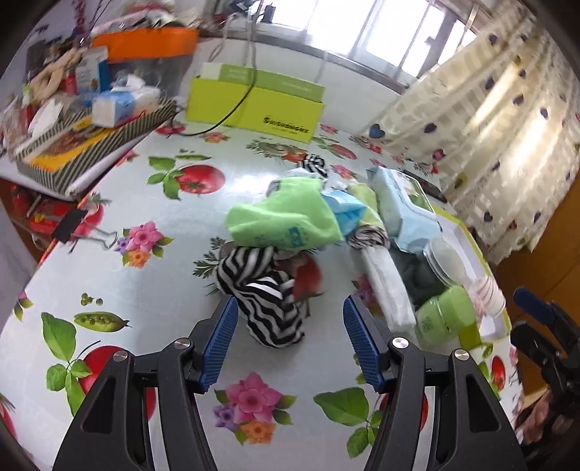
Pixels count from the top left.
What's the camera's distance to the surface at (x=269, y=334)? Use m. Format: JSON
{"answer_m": 0.157}
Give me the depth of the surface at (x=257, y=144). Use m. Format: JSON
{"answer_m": 0.373}
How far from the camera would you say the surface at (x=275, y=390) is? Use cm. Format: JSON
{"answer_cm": 13.9}
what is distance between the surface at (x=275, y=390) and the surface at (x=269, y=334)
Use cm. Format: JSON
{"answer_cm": 4.4}
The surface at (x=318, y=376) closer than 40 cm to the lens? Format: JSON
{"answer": true}
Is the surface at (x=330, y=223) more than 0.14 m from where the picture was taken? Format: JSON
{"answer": true}
